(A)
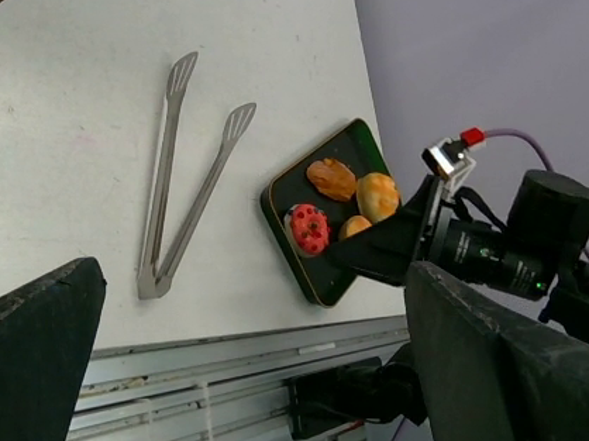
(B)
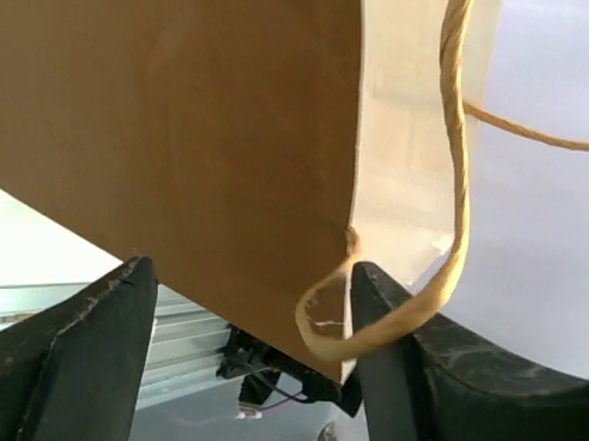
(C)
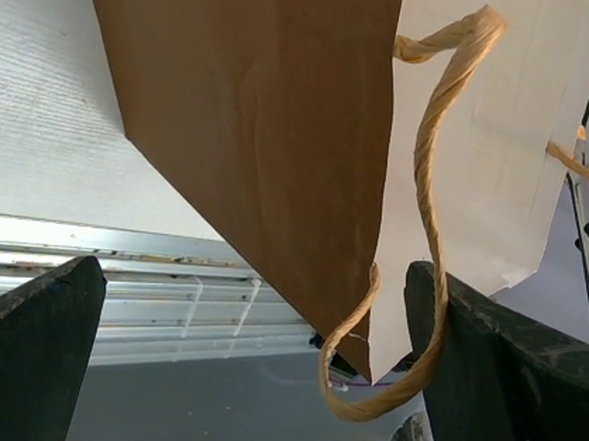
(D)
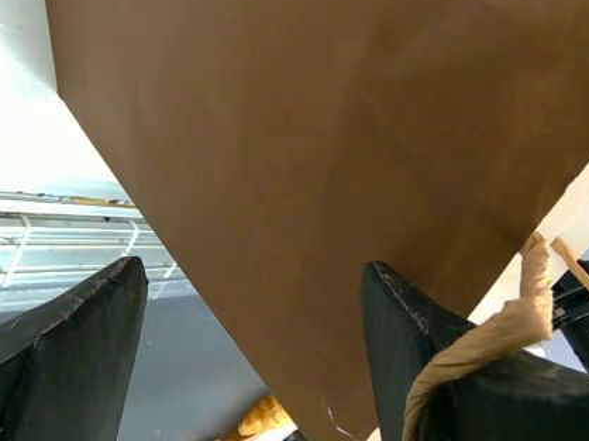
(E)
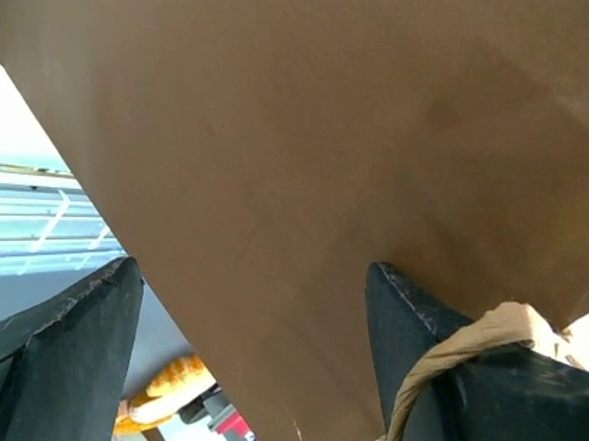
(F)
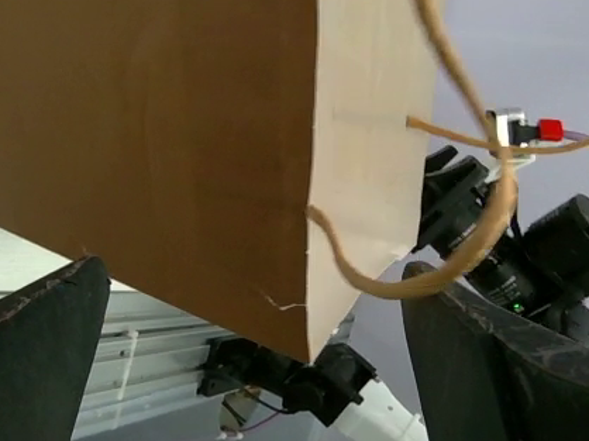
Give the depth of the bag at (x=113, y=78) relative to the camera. 21.1 centimeters, roughly.
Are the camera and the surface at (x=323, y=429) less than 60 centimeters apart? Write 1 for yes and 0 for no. 0
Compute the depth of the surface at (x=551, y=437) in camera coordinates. Roughly 7.1 centimeters.
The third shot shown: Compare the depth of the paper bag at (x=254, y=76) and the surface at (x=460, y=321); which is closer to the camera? The surface at (x=460, y=321), it seems.
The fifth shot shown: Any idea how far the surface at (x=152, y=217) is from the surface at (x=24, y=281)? About 33.0 centimeters, straight-line.
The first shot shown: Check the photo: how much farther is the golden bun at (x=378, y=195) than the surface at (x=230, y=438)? Close to 26.6 centimeters.
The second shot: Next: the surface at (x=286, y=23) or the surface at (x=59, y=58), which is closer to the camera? The surface at (x=286, y=23).
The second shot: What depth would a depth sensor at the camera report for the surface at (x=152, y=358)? Around 53.8 centimeters.
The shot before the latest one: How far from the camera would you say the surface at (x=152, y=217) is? I'd say 23.2 centimeters.
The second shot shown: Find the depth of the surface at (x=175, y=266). 23.5 centimeters, roughly.
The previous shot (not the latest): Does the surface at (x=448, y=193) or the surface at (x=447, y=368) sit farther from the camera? The more distant is the surface at (x=448, y=193).
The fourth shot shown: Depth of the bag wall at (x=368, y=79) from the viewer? It's roughly 12.2 centimeters from the lens.
